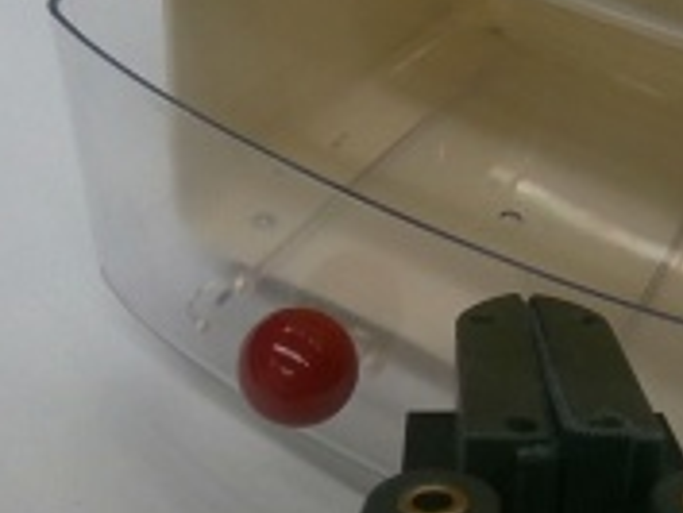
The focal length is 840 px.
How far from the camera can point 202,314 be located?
0.654 feet

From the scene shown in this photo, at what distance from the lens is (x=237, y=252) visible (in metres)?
0.191

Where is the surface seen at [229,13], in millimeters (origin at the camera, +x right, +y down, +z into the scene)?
(-21, -48, 174)

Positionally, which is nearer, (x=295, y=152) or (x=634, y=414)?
(x=634, y=414)

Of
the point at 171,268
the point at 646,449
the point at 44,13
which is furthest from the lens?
the point at 44,13

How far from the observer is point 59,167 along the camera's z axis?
235mm

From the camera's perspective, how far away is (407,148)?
22.6cm

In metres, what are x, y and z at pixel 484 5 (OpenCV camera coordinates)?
(0.048, -0.082, 0.277)

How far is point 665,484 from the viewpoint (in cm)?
6.8

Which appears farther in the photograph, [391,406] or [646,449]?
[391,406]

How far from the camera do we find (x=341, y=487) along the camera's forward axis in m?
0.167

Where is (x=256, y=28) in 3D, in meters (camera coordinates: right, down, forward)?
(-0.017, -0.048, 0.184)

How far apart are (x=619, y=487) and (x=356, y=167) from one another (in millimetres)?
152

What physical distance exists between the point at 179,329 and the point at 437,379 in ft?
0.201

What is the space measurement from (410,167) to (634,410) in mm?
148

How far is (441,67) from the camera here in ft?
0.843

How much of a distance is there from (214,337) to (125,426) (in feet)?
0.096

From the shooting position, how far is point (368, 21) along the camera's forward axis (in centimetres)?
22.8

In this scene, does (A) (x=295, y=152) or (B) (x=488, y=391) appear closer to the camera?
(B) (x=488, y=391)

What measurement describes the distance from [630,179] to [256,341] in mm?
160

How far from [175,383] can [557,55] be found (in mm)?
166

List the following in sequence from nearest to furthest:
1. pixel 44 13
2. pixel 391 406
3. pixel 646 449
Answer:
pixel 646 449 < pixel 391 406 < pixel 44 13

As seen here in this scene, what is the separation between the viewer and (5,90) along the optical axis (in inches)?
10.19
